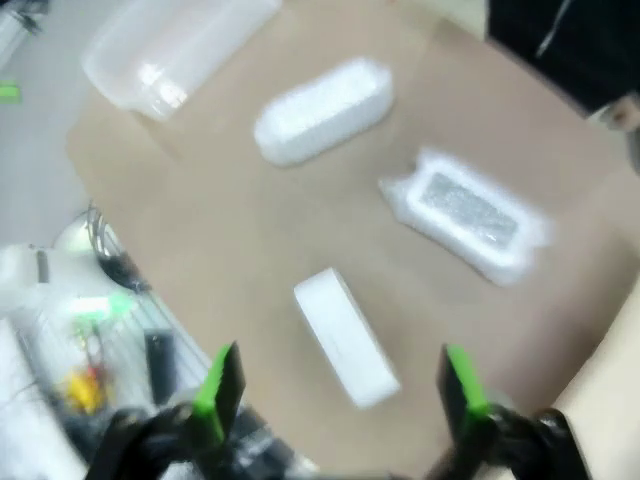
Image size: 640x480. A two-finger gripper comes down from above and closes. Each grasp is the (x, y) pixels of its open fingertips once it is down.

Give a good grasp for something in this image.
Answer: [[321, 351], [378, 320]]

